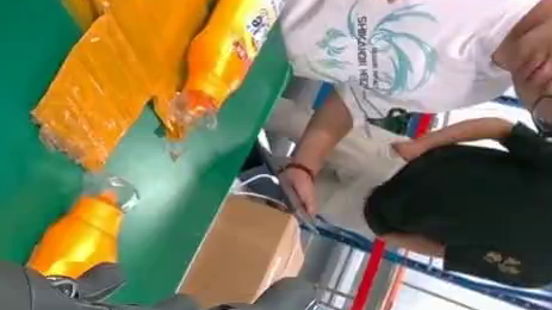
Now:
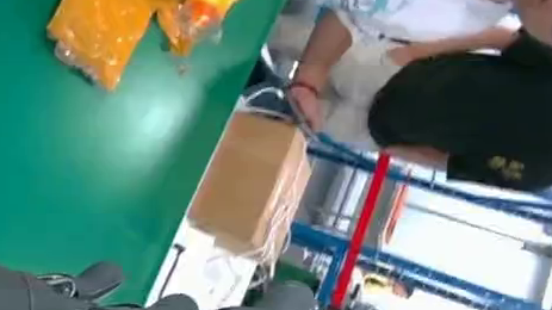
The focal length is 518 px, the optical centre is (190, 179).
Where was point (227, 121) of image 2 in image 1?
[221, 202]
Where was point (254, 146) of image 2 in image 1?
[248, 230]
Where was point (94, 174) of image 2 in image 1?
hidden
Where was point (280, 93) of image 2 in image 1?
[276, 179]
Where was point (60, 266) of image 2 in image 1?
out of view
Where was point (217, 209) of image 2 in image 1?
[205, 294]
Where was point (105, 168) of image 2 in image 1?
hidden
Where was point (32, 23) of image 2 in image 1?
[19, 106]
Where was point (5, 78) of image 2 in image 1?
out of view
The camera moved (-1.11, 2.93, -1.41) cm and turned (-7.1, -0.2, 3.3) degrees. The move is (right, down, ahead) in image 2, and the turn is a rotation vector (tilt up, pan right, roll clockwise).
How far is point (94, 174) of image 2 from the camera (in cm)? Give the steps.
Same point in image 1: hidden, so can't triangulate
Estimated depth ≈ 58.3 cm
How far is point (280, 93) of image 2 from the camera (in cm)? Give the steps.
Same point in image 1: (276, 179)
Lens distortion: small
With the camera's turn undone = (276, 179) rotated by (7.1, 0.2, -3.3) degrees = (277, 109)
Parallax in y = 109 - 93 = 16 px
Pixels from centre = 109 - 179 = -70 px
Depth = (focal length · move down - pixels from centre · move ahead) / parallax = (518 · 2.93 - (-70) · (-1.41)) / 16 = (1517.74 - 98.7) / 16 = 1419.04 / 16 = 88.7 cm
